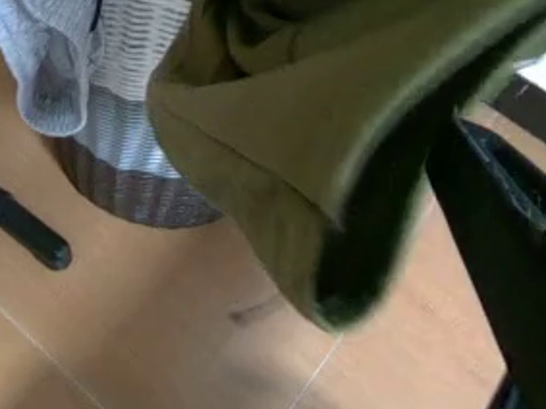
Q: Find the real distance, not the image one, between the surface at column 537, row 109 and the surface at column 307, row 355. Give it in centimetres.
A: Approximately 57.7 cm
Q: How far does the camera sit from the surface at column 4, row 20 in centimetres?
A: Approximately 45.3 cm
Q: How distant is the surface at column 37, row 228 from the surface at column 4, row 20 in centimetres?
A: Approximately 41.3 cm
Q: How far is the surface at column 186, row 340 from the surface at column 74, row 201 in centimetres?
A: Approximately 24.8 cm
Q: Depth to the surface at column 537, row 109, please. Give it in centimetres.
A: Approximately 112.0 cm
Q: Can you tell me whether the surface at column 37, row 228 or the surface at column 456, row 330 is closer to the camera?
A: The surface at column 37, row 228
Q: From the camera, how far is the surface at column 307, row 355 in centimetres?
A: Approximately 87.5 cm
